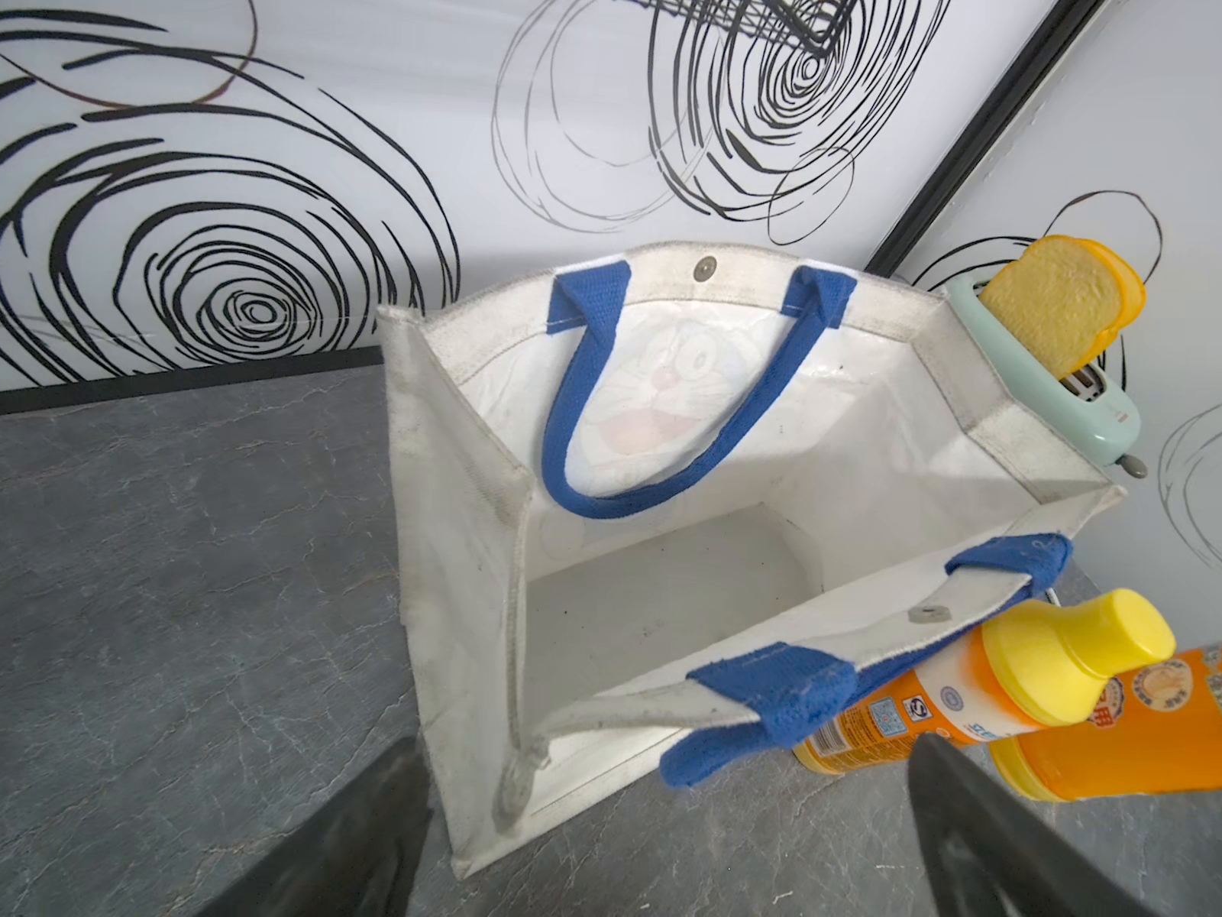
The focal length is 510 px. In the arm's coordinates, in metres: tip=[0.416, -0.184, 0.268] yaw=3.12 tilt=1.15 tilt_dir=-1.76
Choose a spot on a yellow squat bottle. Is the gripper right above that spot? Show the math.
Yellow squat bottle: pixel (1020, 676)
Spot straight below the gripper: (514, 836)
Offset right in the image ≈ 0.192 m
Offset up in the image ≈ 0.049 m
Image right, in the arm's axes = (cos(yaw), sin(yaw)) = (cos(3.12), sin(3.12)) = (-1.000, 0.022)
Image up, in the arm's axes = (-sin(yaw), cos(yaw)) = (-0.022, -1.000)
Move = offset right × image right + offset up × image up = 0.192 × (-1.000, 0.022) + 0.049 × (-0.022, -1.000) = (-0.193, -0.045) m
New position = tip + move = (0.416, -0.184) + (-0.193, -0.045) = (0.223, -0.229) m
Distance to move = √((-0.193)² + (-0.045)²) = 0.198 m
Lined up (within 0.02 m)? 0.198 ≥ 0.02, so no
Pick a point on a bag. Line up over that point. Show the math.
Bag: pixel (715, 444)
Spot straight below the gripper: (514, 836)
Offset right in the image ≈ 0.093 m
Offset up in the image ≈ 0.214 m
Image right, in the arm's axes = (cos(yaw), sin(yaw)) = (cos(3.12), sin(3.12)) = (-1.000, 0.022)
Image up, in the arm's axes = (-sin(yaw), cos(yaw)) = (-0.022, -1.000)
Move = offset right × image right + offset up × image up = 0.093 × (-1.000, 0.022) + 0.214 × (-0.022, -1.000) = (-0.098, -0.212) m
New position = tip + move = (0.416, -0.184) + (-0.098, -0.212) = (0.318, -0.396) m
Distance to move = √((-0.098)² + (-0.212)²) = 0.234 m
Already lined up (within 0.02 m)? 0.234 ≥ 0.02, so no
